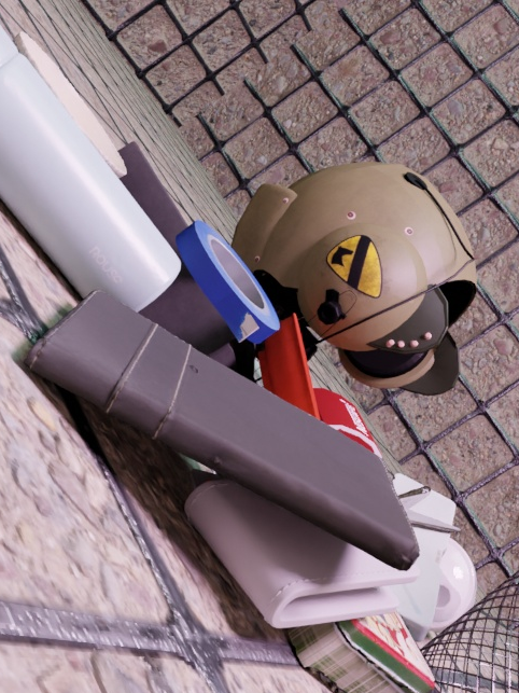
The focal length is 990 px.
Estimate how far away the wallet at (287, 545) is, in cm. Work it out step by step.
Opposite edges: (185, 508), (395, 610)
Physical size ≈ 13.1 cm
Size in pixels = √((395 - 185)² + (610 - 508)²) = 233 px
Depth = focal length × physical size / size in pixels = 990 × 13.1 / 233 = 55.7 cm
